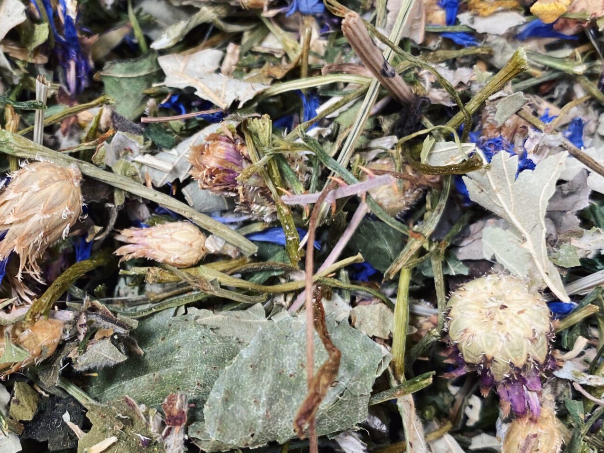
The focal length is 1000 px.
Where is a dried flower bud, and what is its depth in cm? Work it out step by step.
Pixel: (503, 337)
Edges: (480, 279), (533, 416)
Size in the image = sqrt((533 - 480)**2 + (416 - 279)**2) = 147 px
True size ~ 1.9 cm
Distance from the camera = focal length * true size / size in the image = 1000 * 1.9 / 147 = 12.9 cm
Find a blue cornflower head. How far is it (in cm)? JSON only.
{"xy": [59, 31], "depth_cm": 14.6}
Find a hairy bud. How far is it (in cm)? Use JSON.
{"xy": [531, 452], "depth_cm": 12.9}
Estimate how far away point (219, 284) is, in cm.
13.7
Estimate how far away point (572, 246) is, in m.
0.137
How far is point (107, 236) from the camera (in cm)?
14.1
